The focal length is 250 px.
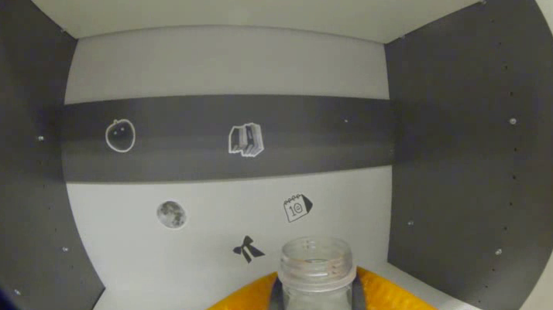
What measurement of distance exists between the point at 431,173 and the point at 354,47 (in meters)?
0.252

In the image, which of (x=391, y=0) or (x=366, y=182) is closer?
(x=391, y=0)

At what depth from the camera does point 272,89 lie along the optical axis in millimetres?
326

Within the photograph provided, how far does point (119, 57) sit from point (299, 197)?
0.349 m

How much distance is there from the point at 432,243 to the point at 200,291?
1.181ft

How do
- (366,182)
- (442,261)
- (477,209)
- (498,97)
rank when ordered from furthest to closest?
(366,182), (442,261), (477,209), (498,97)

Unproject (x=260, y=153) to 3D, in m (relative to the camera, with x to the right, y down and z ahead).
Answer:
(-0.021, -0.002, 0.327)

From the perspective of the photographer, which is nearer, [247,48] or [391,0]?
[391,0]

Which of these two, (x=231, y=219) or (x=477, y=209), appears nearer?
(x=477, y=209)

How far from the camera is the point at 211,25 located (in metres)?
0.302

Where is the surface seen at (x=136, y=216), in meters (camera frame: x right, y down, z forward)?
(-0.198, 0.098, 0.298)

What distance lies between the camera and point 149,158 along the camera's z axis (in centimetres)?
29.8

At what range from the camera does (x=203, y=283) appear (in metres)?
0.321

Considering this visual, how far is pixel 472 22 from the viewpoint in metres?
0.183

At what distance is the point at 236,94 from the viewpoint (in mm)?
316

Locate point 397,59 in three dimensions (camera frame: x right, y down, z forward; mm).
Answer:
(191, -177, 336)

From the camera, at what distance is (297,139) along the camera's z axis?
0.335m

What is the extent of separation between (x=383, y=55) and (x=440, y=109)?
160 mm

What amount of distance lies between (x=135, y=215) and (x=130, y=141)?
0.113 meters

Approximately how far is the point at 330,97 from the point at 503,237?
314mm

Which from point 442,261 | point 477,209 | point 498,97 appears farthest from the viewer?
point 442,261

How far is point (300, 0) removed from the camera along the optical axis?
0.242m

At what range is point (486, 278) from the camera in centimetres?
18.0
